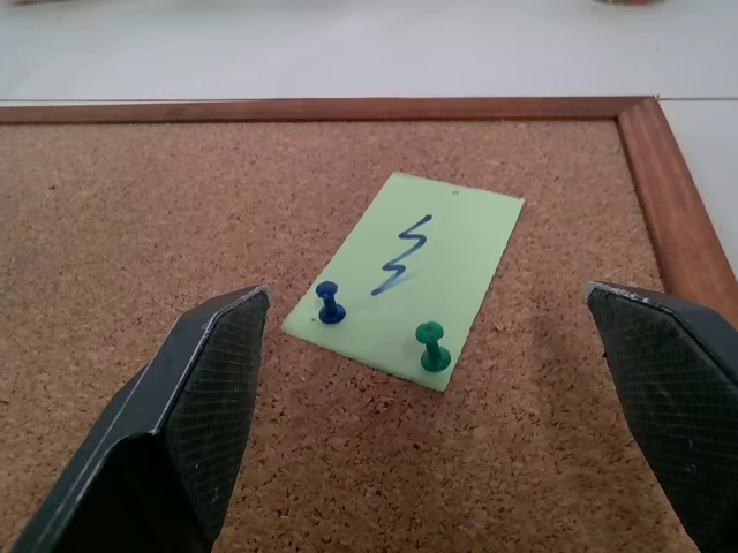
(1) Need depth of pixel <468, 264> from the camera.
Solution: About 5.7 inches from the camera.
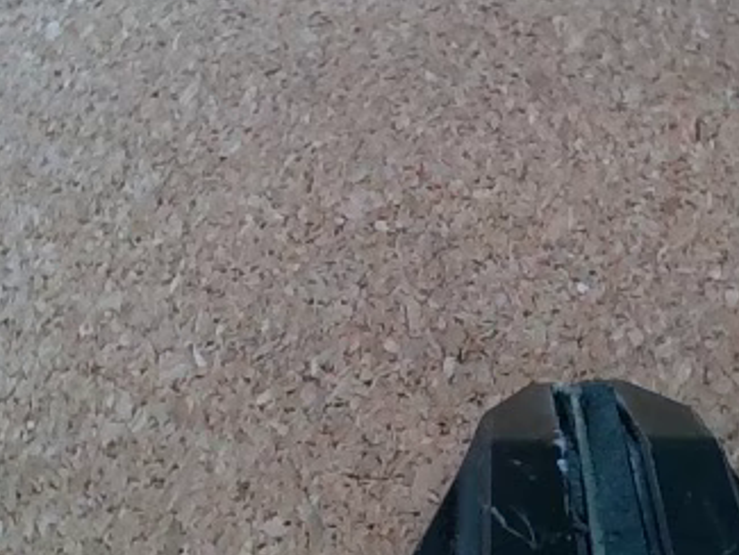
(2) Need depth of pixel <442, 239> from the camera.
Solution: About 4.9 inches from the camera.
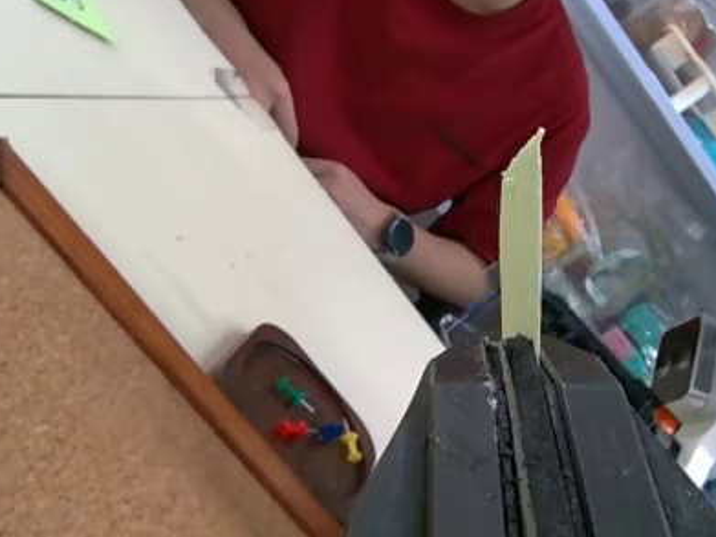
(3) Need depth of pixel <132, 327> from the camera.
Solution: About 10.7 inches from the camera.
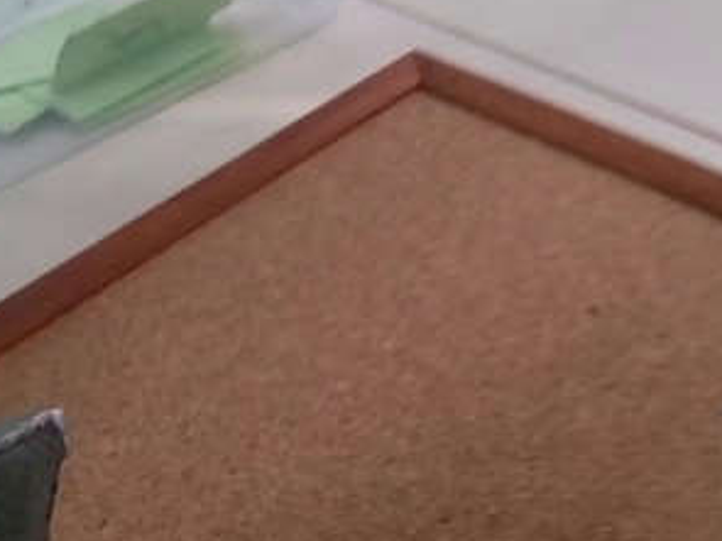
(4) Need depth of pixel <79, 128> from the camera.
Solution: About 13.8 inches from the camera.
